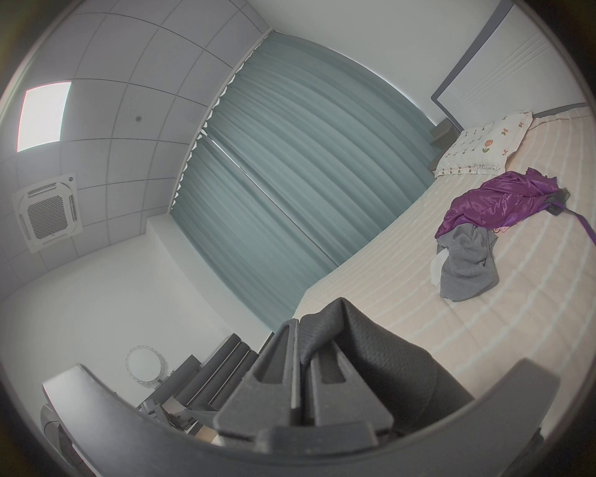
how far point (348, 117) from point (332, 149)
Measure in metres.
The estimated distance from point (332, 149) to point (348, 117) is 0.35 metres.
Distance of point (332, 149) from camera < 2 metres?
Yes
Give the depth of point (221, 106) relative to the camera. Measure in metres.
Point (221, 106) has a depth from the camera of 1.60 metres.
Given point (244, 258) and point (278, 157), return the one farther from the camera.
Of point (244, 258) and point (278, 157), the one with the larger depth is point (244, 258).
